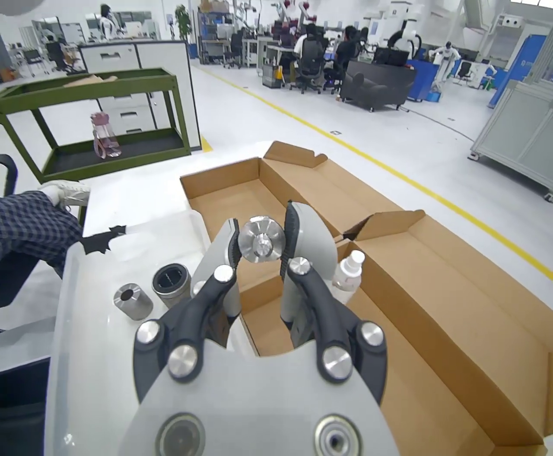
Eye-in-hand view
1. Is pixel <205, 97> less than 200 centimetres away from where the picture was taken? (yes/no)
No.
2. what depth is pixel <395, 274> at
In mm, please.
Roughly 307 millimetres.
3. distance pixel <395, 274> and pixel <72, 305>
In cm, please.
Roughly 44.8 centimetres.
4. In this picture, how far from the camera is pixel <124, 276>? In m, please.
Roughly 0.369 metres.
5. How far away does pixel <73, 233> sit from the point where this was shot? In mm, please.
Roughly 618 millimetres.
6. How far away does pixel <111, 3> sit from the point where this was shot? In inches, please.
Roughly 167.7 inches.
